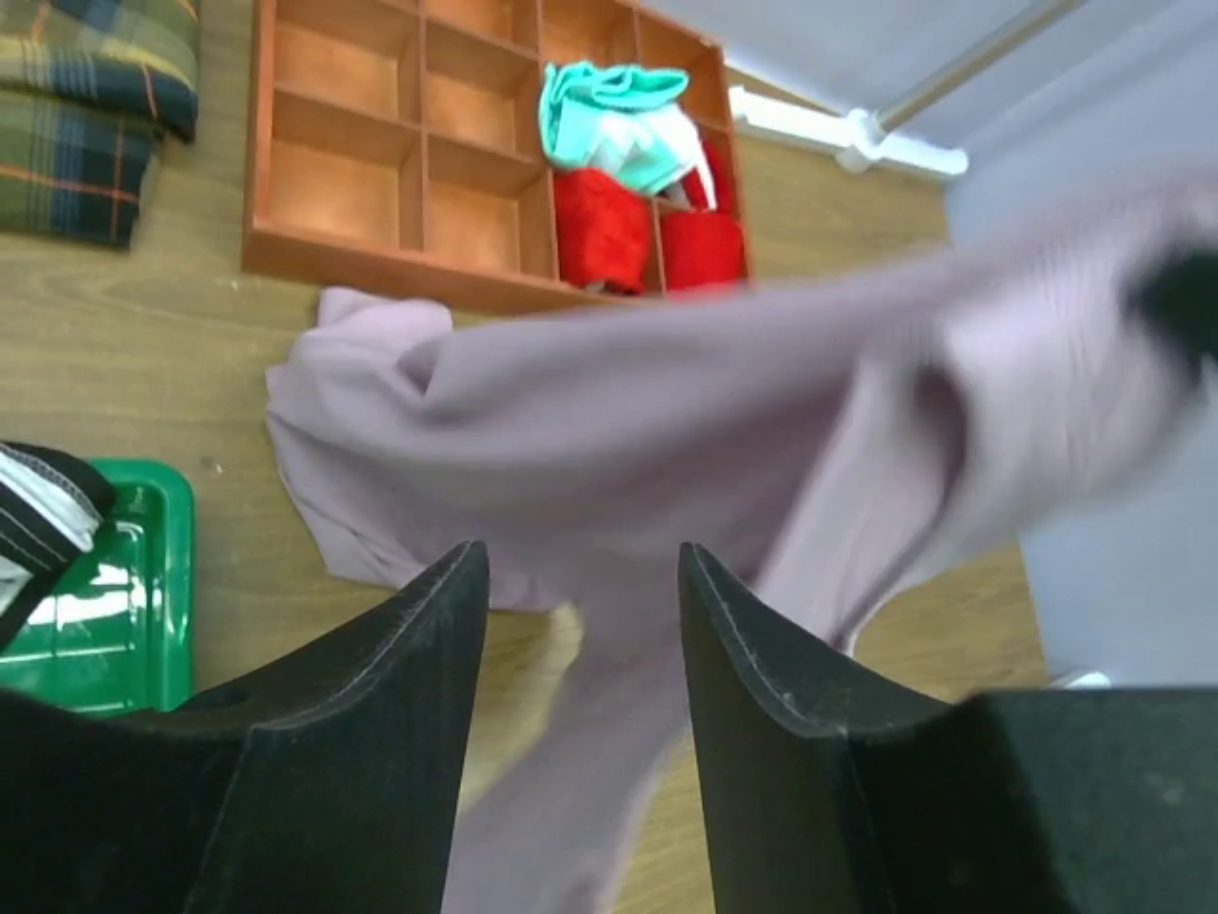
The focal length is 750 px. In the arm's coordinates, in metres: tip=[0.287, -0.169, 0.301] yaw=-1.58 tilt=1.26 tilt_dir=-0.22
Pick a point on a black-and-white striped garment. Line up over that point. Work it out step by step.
Black-and-white striped garment: pixel (58, 499)
Going straight down, the gripper lands at: (297, 652)
Error right in the picture ≈ -0.106 m
Error up in the picture ≈ 0.048 m
Picture right, in the arm's axes = (cos(yaw), sin(yaw)) = (cos(-1.58), sin(-1.58)) = (-0.009, -1.000)
Picture up, in the arm's axes = (-sin(yaw), cos(yaw)) = (1.000, -0.009)
Move = error right × picture right + error up × picture up = -0.106 × (-0.009, -1.000) + 0.048 × (1.000, -0.009) = (0.049, 0.106) m
Goal = tip + move = (0.287, -0.169) + (0.049, 0.106) = (0.336, -0.063) m
Distance to move = √(0.049² + 0.106²) = 0.117 m
Lined up already (within 0.02 m)? 0.117 ≥ 0.02, so no
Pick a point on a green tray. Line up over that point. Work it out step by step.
Green tray: pixel (103, 648)
Going straight down, the gripper lands at: (297, 652)
Error right in the picture ≈ -0.084 m
Error up in the picture ≈ -0.002 m
Picture right, in the arm's axes = (cos(yaw), sin(yaw)) = (cos(-1.58), sin(-1.58)) = (-0.009, -1.000)
Picture up, in the arm's axes = (-sin(yaw), cos(yaw)) = (1.000, -0.009)
Move = error right × picture right + error up × picture up = -0.084 × (-0.009, -1.000) + (-0.002) × (1.000, -0.009) = (-0.001, 0.084) m
Goal = tip + move = (0.287, -0.169) + (-0.001, 0.084) = (0.286, -0.085) m
Distance to move = √((-0.001)² + 0.084²) = 0.084 m
Lined up already (within 0.02 m)? 0.084 ≥ 0.02, so no
